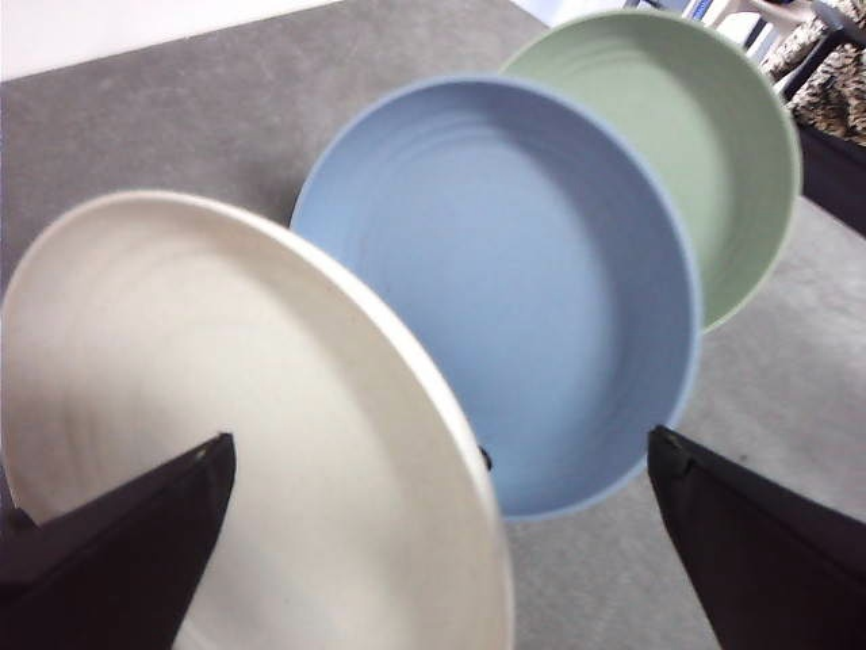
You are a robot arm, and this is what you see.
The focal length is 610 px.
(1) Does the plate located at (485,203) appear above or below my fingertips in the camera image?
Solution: Above.
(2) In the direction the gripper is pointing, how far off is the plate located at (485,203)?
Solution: 17.2 cm.
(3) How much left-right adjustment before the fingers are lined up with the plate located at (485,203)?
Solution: 1.9 cm right.
